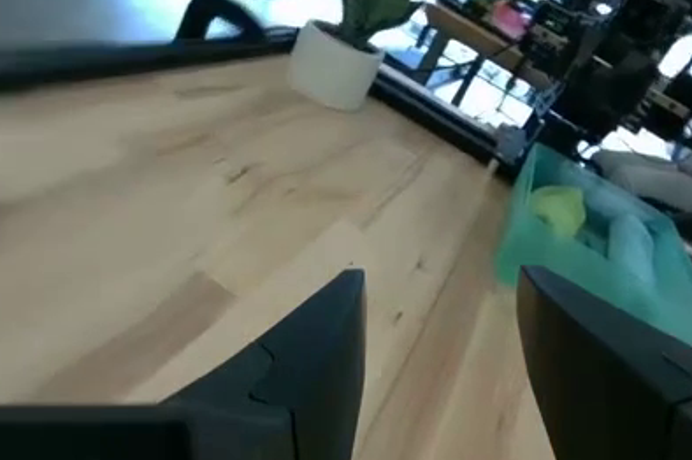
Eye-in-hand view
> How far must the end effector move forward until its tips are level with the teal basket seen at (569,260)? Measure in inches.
approx. 12.6 inches
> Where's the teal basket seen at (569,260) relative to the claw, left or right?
right
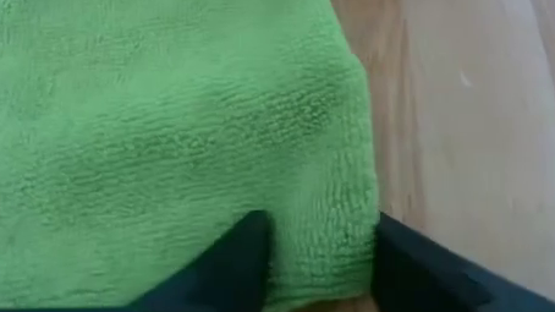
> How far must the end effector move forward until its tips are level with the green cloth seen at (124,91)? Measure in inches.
approx. 1.0 inches
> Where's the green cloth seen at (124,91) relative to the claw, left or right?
left
